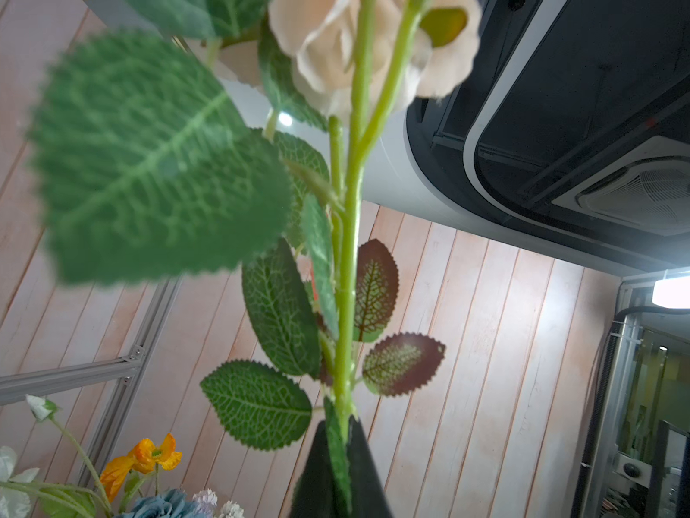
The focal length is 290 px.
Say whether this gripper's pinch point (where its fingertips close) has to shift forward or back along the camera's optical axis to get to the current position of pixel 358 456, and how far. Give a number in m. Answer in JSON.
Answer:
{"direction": "back", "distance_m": 0.020}

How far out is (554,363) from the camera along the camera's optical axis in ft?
2.131

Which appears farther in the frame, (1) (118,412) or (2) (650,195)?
(2) (650,195)

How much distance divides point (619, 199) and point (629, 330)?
221.5 centimetres

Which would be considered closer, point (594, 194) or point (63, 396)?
point (63, 396)

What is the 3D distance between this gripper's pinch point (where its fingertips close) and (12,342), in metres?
0.657

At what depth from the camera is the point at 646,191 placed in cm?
204.8

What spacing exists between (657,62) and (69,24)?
10.495 feet

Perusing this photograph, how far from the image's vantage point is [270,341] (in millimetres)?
86

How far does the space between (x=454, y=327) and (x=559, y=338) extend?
225 mm

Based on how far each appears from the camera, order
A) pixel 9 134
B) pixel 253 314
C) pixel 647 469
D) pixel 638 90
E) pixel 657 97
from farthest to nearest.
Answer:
pixel 638 90 > pixel 657 97 > pixel 647 469 > pixel 9 134 > pixel 253 314

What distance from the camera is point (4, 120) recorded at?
386mm

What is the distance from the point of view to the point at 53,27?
412mm

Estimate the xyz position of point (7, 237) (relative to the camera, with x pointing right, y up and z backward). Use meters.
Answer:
(-0.502, 0.031, -0.419)

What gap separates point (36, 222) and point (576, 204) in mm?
3155

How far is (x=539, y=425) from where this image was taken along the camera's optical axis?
629 millimetres

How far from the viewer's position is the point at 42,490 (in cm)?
31.2

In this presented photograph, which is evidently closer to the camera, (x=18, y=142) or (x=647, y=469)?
(x=18, y=142)

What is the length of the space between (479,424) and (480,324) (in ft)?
0.672

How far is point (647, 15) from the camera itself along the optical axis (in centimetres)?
190.4

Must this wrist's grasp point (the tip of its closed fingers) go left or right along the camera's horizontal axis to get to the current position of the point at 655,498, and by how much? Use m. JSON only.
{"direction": "right", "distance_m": 0.471}

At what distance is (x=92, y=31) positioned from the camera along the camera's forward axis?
45.5cm

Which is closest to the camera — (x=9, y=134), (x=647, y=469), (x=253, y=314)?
(x=253, y=314)

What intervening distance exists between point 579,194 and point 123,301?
2950 mm

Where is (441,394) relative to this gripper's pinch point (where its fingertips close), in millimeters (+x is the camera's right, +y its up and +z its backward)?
(223, -238, -570)

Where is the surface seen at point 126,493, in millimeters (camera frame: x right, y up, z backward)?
(-275, -275, -349)

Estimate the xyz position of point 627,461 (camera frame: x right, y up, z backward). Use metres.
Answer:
(0.552, -0.370, -0.569)
